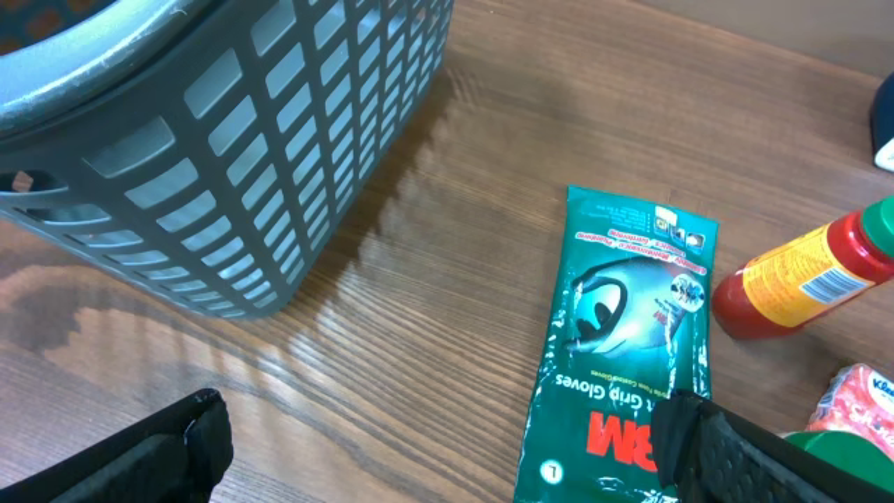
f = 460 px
the green cap near 840,447 lateral side relative to the gripper = Right.
viewer distance to the green cap near 840,447 = 27 centimetres.
the grey plastic basket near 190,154 left-right offset from the gripper axis = 9 centimetres to the left.
fingertip plane to the grey plastic basket = 9 centimetres.
